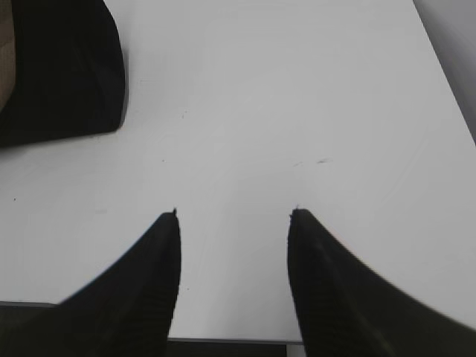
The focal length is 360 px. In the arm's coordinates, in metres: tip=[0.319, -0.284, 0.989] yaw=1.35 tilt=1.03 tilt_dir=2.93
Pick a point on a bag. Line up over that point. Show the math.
Bag: at (63, 71)
Where the gripper would land: (235, 345)
Error right in the image ≈ -0.162 m
Error up in the image ≈ 0.230 m
Image right, in the arm's axes = (cos(yaw), sin(yaw)) = (cos(1.35), sin(1.35)) = (0.219, 0.976)
Image up, in the arm's axes = (-sin(yaw), cos(yaw)) = (-0.976, 0.219)
Move = error right × image right + error up × image up = -0.162 × (0.219, 0.976) + 0.230 × (-0.976, 0.219) = (-0.260, -0.108) m
New position = tip + move = (0.319, -0.284) + (-0.260, -0.108) = (0.059, -0.392) m
Length of the move = √((-0.260)² + (-0.108)²) = 0.282 m
Lined up before the move (within 0.02 m)? 0.282 ≥ 0.02, so no
